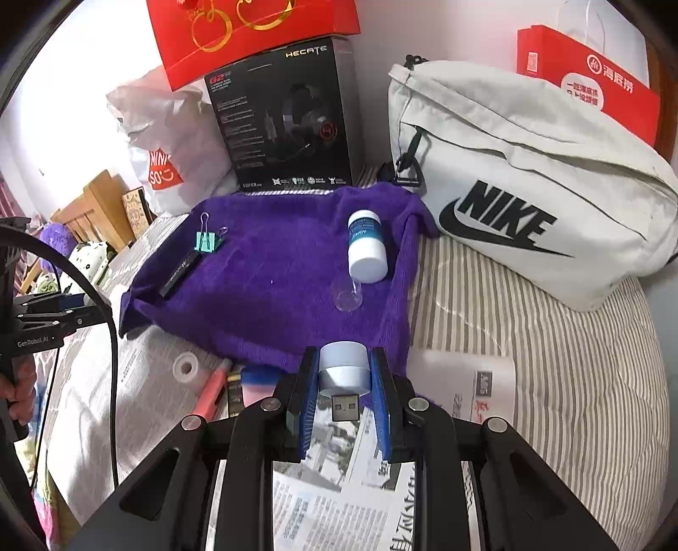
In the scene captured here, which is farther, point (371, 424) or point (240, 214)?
point (240, 214)

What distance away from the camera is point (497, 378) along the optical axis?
0.167 metres

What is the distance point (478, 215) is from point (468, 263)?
0.059 m

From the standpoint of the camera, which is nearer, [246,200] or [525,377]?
[525,377]

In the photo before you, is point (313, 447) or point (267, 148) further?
point (267, 148)

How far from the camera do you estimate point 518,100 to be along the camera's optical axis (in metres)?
0.161

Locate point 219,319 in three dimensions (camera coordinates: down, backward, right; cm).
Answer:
(3.2, -24.7, -13.0)

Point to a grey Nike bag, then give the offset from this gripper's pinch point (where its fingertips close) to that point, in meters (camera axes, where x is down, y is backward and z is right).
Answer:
[530,182], offset (-0.127, -0.039, 0.158)

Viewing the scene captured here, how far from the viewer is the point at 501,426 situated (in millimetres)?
60

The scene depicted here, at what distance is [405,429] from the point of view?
70mm

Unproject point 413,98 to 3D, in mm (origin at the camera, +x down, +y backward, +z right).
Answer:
(-192, -207, 70)

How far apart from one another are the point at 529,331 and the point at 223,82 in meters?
0.495

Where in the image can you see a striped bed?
[509, 305]

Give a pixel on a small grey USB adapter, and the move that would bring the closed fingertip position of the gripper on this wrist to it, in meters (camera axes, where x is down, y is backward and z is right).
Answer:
(344, 367), offset (-0.004, 0.024, -0.001)

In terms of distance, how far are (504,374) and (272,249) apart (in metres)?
0.275

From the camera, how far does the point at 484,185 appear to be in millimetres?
197

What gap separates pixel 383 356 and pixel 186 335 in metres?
0.206

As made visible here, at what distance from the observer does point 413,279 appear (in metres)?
0.240

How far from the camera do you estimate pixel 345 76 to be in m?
0.266

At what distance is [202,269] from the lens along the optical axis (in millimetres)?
302
